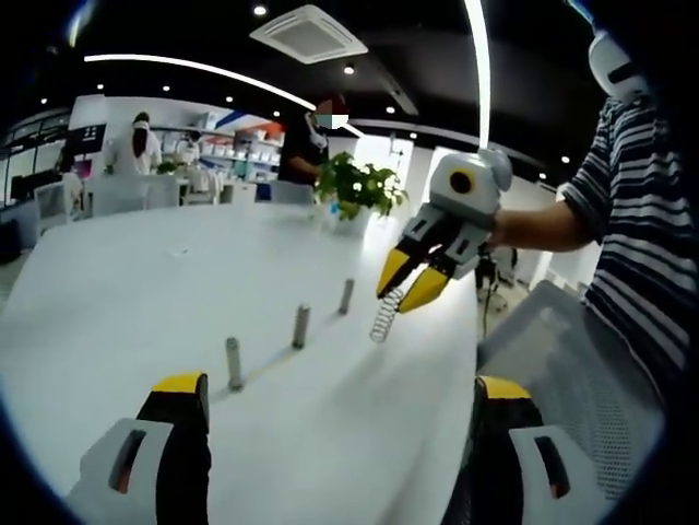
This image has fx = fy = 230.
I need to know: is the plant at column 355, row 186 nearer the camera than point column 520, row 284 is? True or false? True
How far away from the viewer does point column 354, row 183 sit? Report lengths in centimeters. 84.0 centimeters
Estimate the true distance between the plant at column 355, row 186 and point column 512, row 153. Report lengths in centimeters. 446.7 centimeters
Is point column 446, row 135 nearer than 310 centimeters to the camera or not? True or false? False
